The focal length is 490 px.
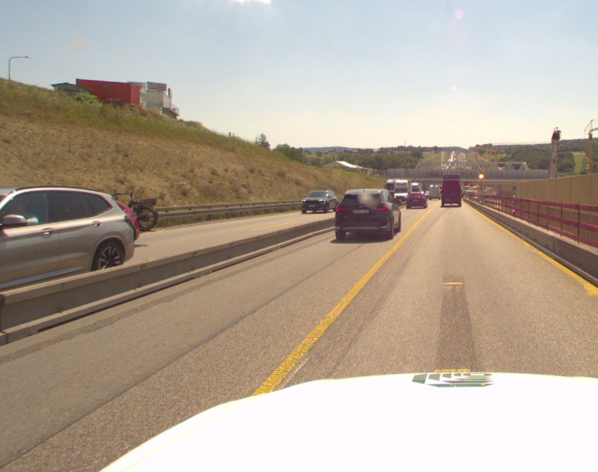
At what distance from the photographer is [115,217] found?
10133 mm

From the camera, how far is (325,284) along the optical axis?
8.29m

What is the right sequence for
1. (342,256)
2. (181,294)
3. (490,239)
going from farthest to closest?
(490,239) → (342,256) → (181,294)

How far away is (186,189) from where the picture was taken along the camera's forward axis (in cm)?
3629

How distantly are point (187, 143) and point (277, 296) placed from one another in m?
46.4

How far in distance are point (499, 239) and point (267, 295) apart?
9.15 metres

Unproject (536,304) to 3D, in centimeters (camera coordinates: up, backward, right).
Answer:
(-94, -594, 308)

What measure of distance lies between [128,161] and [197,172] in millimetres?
8053

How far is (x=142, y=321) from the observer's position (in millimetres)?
6784

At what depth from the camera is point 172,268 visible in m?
9.30

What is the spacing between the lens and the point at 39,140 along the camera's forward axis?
31559mm

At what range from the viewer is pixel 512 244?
12.9 meters

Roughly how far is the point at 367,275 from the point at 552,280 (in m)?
3.26

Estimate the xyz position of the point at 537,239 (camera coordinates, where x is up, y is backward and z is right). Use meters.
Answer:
(-0.17, -12.16, 6.41)

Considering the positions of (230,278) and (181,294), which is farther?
(230,278)

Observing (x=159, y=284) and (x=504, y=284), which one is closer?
(x=504, y=284)

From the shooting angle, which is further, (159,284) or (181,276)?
(181,276)

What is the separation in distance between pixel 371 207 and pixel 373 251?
7.76 feet

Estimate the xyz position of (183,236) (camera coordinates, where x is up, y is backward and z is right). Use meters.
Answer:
(0.08, -20.22, -3.91)

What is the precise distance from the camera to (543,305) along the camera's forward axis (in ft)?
19.3

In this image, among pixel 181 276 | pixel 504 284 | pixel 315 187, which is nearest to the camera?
pixel 504 284

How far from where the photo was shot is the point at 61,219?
864 centimetres

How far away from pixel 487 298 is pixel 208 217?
76.7ft
